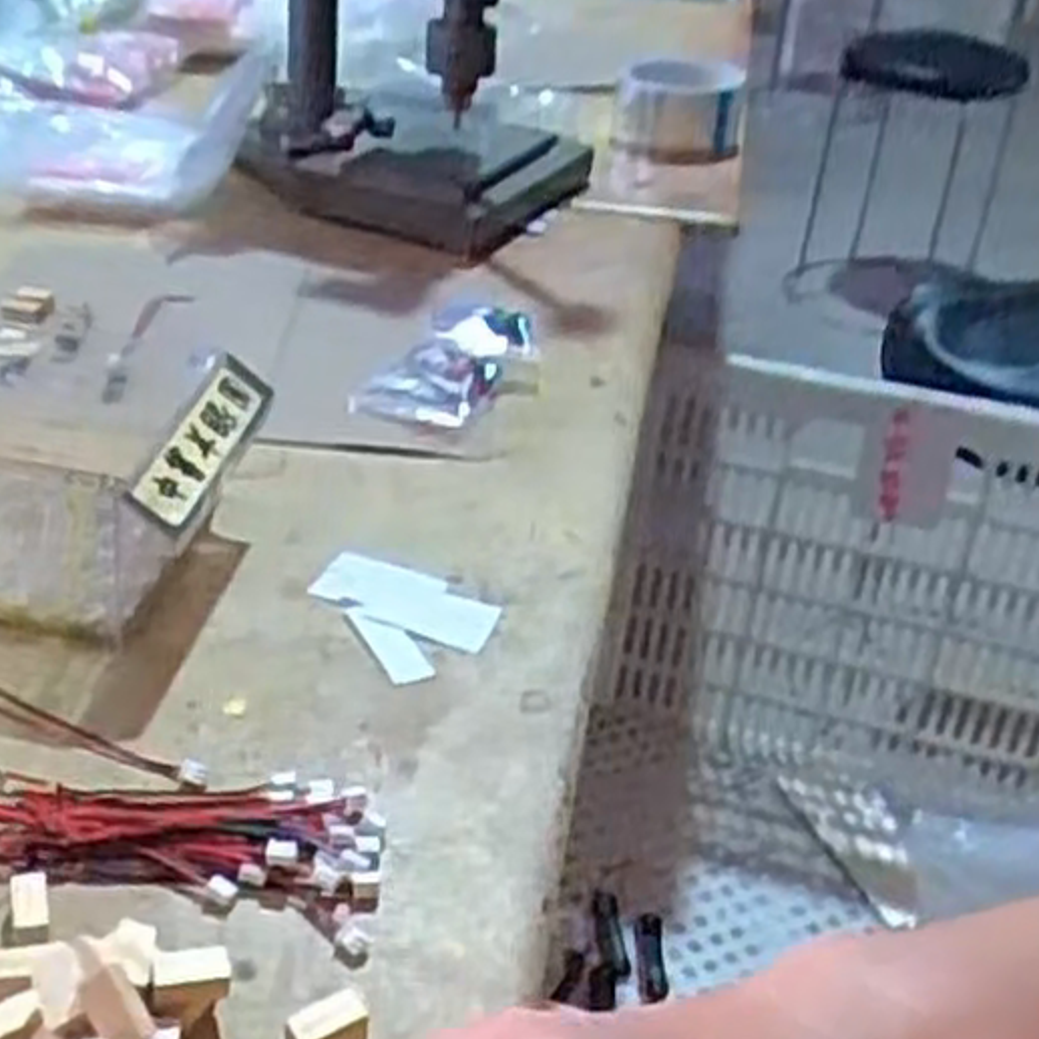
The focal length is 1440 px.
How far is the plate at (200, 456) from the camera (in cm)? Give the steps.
Opposite edges: (253, 371), (152, 521)
Physical size ≈ 6.9 cm
Size in pixels = sqrt((253 - 152)^2 + (521 - 371)^2) = 181 px
Distance = focal length * physical size / size in pixels = 1440 * 6.9 / 181 = 54.9 cm
